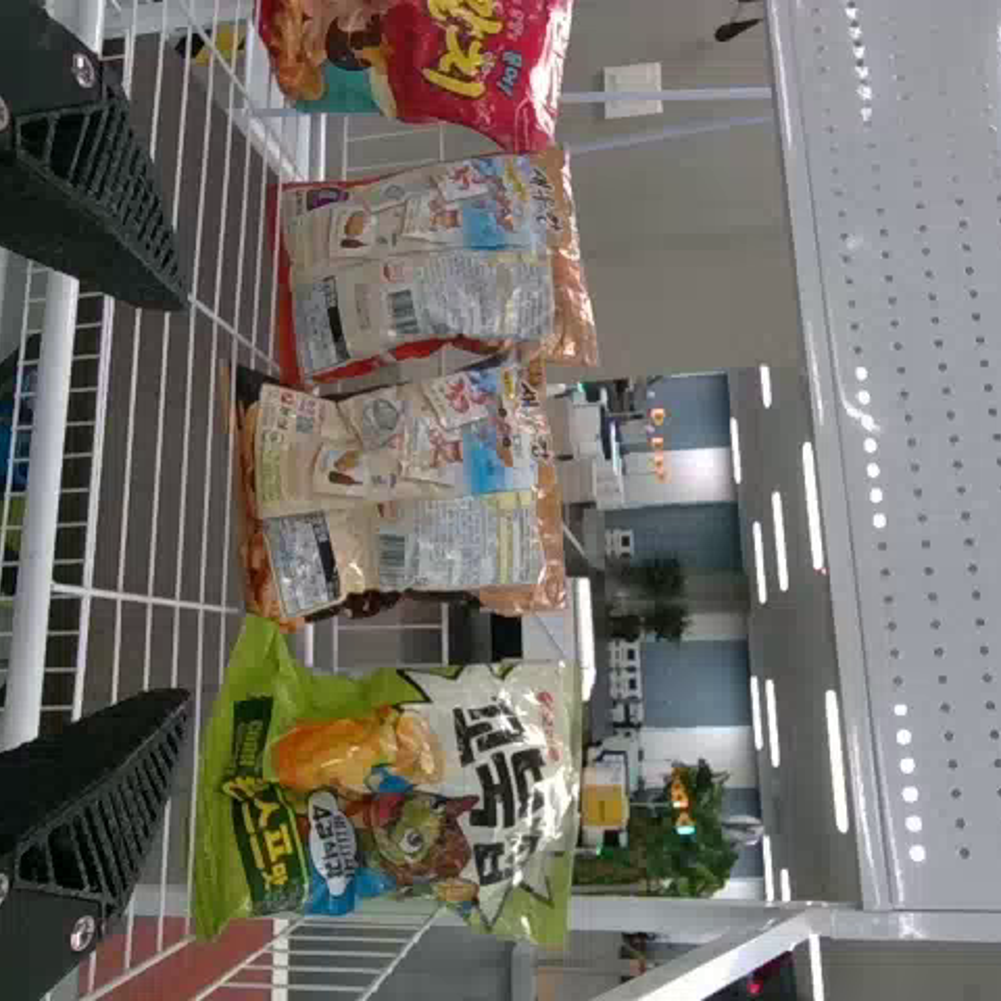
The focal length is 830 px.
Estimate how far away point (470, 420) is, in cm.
49.2
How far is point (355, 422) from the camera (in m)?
0.493
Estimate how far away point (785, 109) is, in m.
0.570
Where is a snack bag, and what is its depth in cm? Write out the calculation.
Position in the image: (393, 783)
Endpoints: (201, 776), (576, 795)
Apparent size = √((576 - 201)² + (795 - 776)²) = 375 px
Physical size ≈ 21.7 cm
Depth = focal length × physical size / apparent size = 830 × 21.7 / 375 = 48.0 cm
